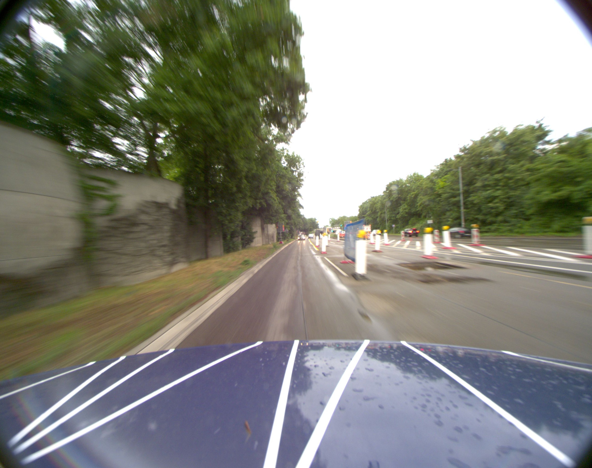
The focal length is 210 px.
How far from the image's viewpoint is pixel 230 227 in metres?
15.4

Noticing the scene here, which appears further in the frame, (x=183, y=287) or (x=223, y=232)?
(x=223, y=232)

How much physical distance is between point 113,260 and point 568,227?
113ft

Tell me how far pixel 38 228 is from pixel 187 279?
3870mm

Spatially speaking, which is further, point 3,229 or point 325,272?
point 325,272

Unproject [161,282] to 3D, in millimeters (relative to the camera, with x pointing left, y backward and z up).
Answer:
(5326, -8142, -1790)

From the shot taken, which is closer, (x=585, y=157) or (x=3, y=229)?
(x=3, y=229)

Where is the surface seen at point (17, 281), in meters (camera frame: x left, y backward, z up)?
(6.16, -4.58, -0.98)

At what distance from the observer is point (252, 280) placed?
25.9ft

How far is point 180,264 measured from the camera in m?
9.91

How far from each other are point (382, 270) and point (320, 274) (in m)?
2.62

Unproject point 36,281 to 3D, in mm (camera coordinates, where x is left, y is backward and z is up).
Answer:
(6141, -4892, -1053)

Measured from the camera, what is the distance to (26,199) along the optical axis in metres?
4.81

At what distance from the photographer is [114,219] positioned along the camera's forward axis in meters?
7.70

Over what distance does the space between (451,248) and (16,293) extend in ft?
64.2

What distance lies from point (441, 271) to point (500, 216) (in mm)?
25471

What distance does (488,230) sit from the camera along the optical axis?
2753cm

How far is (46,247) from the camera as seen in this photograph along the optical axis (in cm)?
514

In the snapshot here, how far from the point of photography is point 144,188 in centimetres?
844

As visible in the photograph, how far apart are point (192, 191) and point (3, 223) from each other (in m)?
9.22

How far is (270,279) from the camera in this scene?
798cm

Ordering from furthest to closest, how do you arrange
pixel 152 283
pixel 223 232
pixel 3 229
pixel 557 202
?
pixel 557 202, pixel 223 232, pixel 152 283, pixel 3 229

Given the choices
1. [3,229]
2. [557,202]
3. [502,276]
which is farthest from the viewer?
[557,202]
